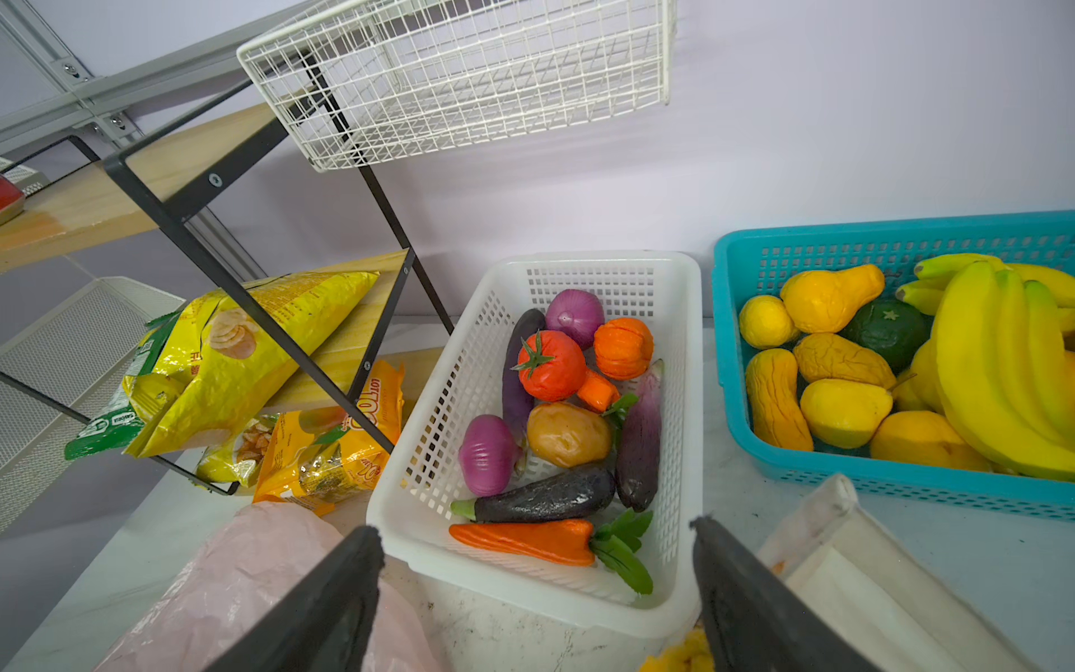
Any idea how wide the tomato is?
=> Side to side, the width of the tomato is about 72 millimeters.
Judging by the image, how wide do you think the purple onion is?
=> For the purple onion, the width is 55 millimeters.
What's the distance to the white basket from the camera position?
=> The white basket has a depth from the camera of 257 millimeters.
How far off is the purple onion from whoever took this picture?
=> The distance between the lens and the purple onion is 367 millimeters.
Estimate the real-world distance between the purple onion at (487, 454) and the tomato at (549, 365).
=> A straight line from the purple onion to the tomato would be 103 millimeters long.
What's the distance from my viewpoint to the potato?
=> The depth at the potato is 374 millimeters.
